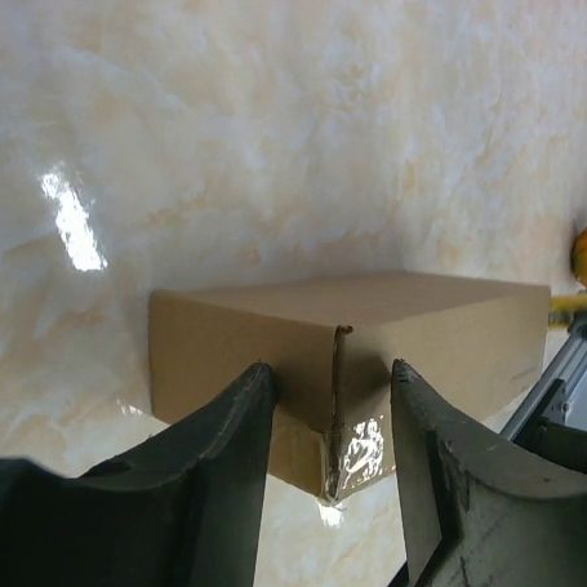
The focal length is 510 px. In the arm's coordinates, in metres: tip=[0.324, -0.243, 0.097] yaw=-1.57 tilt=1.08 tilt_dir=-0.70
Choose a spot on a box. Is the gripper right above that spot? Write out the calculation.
Box: at (330, 336)
Spot straight below the gripper: (331, 375)
Offset right in the picture ≈ -0.011 m
Offset up in the picture ≈ 0.014 m
Picture right, in the arm's axes = (cos(yaw), sin(yaw)) = (cos(-1.57), sin(-1.57)) = (0.001, -1.000)
Picture up, in the arm's axes = (-sin(yaw), cos(yaw)) = (1.000, 0.001)
Move = offset right × picture right + offset up × picture up = -0.011 × (0.001, -1.000) + 0.014 × (1.000, 0.001) = (0.014, 0.011) m
Target = tip + move = (0.324, -0.243) + (0.014, 0.011) = (0.338, -0.232) m
Distance to move = √(0.014² + 0.011²) = 0.018 m
Lined up (within 0.02 m)? 0.018 < 0.02, so yes
